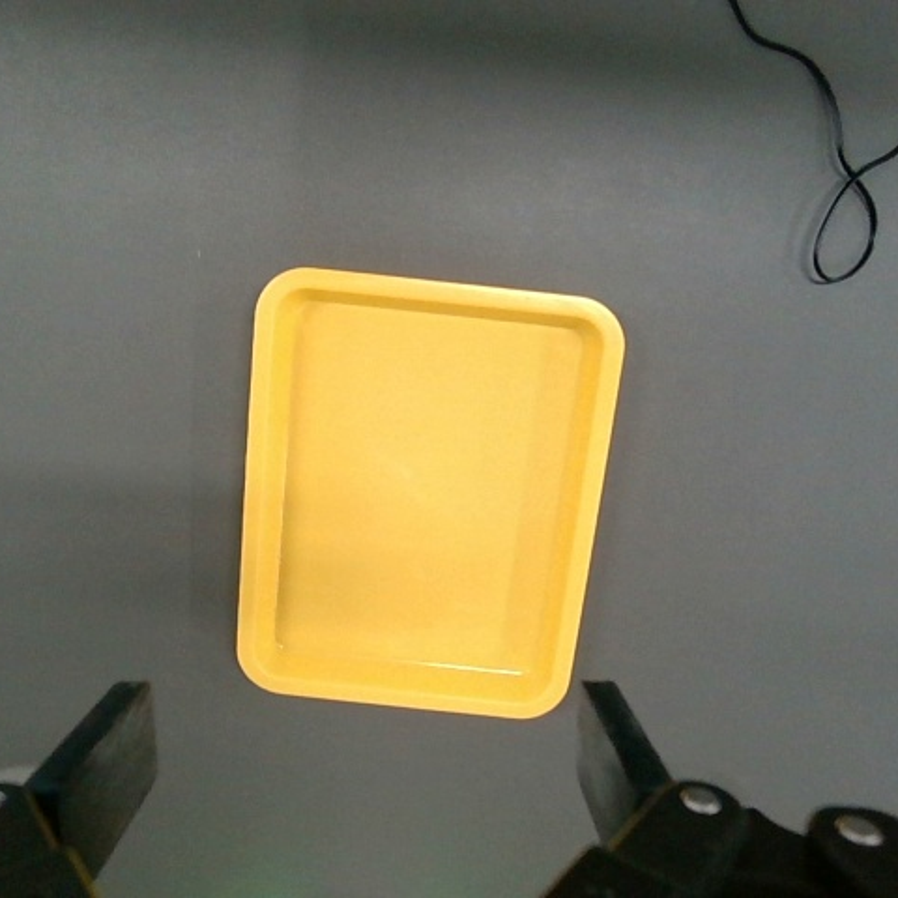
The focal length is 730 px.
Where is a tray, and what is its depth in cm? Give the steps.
Pixel: (429, 420)
Edges: (399, 704), (444, 284)
Size in pixels = sqrt((444 - 399)**2 + (704 - 284)**2) = 422 px
Physical size ~ 32.9 cm
Depth = focal length * physical size / size in pixels = 730 * 32.9 / 422 = 56.9 cm
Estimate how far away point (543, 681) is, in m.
0.579
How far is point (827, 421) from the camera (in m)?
0.547
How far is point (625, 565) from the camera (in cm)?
57.6
